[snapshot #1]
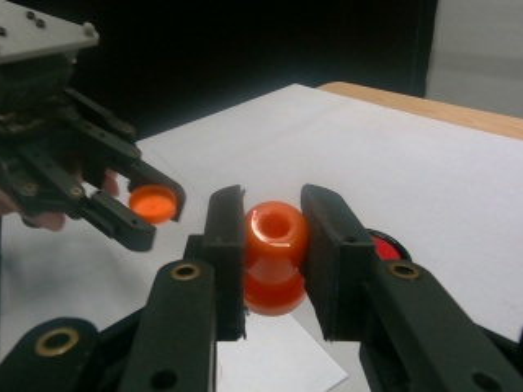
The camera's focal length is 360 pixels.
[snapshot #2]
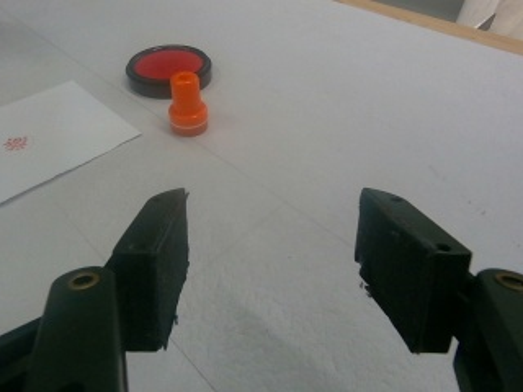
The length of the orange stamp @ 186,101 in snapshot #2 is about 4 cm.
